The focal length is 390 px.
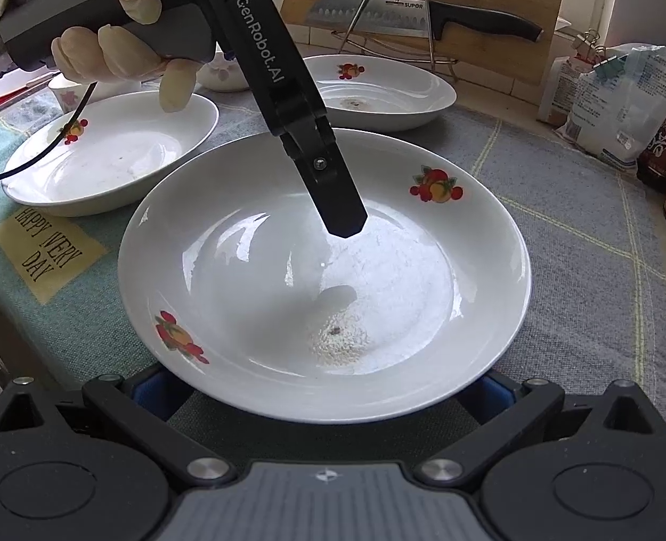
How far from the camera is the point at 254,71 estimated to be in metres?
0.108

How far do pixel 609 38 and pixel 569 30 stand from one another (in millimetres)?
105

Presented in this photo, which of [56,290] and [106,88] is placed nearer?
[56,290]

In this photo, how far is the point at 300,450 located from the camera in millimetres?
138

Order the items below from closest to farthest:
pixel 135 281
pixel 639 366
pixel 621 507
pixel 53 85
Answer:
pixel 621 507, pixel 135 281, pixel 639 366, pixel 53 85

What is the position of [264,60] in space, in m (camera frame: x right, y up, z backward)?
(-0.021, 0.063, -0.107)

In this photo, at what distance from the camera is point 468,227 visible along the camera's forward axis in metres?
0.180

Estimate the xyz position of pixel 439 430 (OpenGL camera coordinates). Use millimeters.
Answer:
(43, -64, -147)

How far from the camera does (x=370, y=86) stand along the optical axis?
39.9cm

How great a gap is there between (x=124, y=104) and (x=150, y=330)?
28.9 cm

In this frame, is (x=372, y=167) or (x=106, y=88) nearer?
(x=372, y=167)

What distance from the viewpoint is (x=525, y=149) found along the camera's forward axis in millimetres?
338

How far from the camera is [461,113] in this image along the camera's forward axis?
1.257 feet

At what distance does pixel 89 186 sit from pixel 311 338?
0.212 m

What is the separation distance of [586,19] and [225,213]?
587 millimetres

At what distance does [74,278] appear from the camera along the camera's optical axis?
0.189m

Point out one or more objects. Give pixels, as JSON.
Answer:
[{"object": "wire rack", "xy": [424, 16]}, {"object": "crumb stain", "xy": [354, 104]}]

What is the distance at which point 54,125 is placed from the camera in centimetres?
27.3
